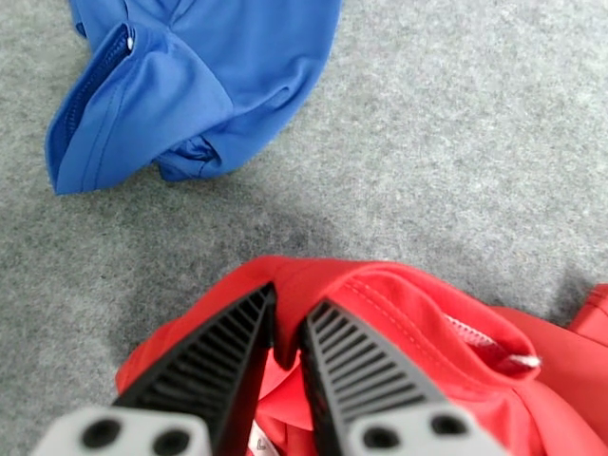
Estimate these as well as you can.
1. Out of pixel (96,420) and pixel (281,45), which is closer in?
pixel (96,420)
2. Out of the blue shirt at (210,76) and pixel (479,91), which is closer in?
blue shirt at (210,76)
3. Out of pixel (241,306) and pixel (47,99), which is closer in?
pixel (241,306)
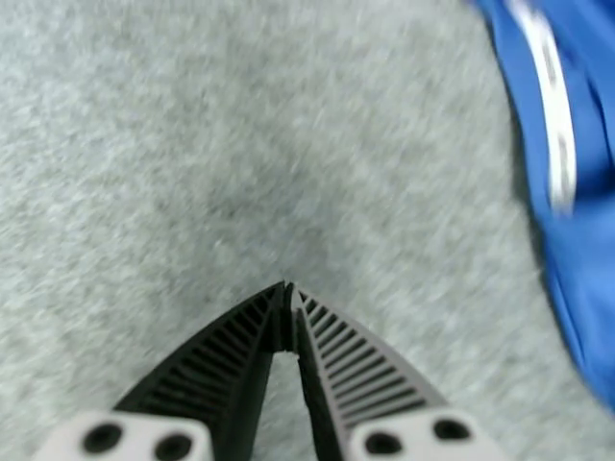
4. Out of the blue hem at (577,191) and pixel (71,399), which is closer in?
pixel (71,399)
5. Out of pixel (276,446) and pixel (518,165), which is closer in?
pixel (276,446)
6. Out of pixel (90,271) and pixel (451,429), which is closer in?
pixel (451,429)
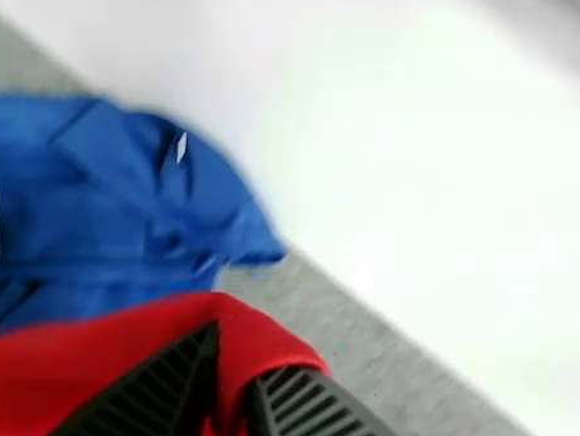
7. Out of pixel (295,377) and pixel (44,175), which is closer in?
pixel (295,377)
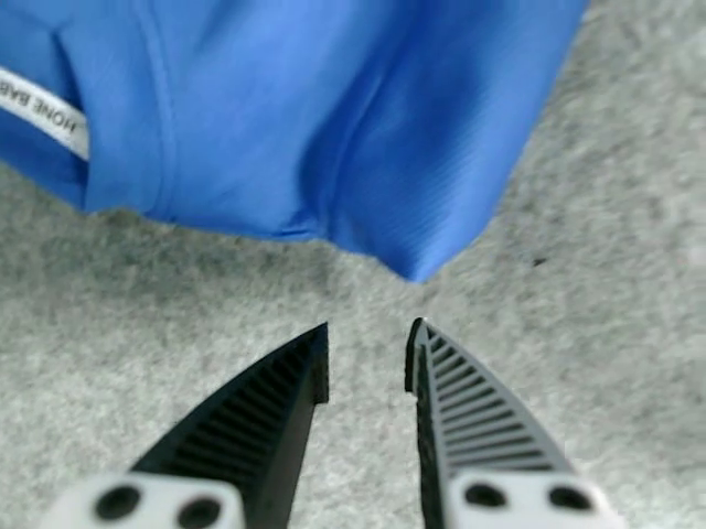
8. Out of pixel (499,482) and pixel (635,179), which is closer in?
pixel (499,482)
